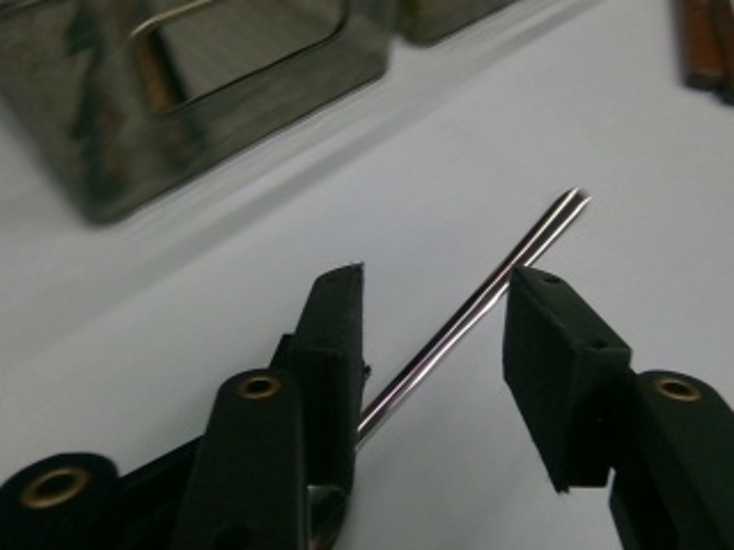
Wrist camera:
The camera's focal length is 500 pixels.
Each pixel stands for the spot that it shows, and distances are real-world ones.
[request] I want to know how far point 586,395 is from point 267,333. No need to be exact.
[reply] 108 millimetres
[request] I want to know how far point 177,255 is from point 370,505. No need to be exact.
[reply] 104 millimetres
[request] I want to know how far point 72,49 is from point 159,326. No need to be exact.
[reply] 81 millimetres
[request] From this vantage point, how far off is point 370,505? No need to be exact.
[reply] 131 millimetres
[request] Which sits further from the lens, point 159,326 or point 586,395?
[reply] point 159,326
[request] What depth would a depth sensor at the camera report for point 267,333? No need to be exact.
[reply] 158 millimetres
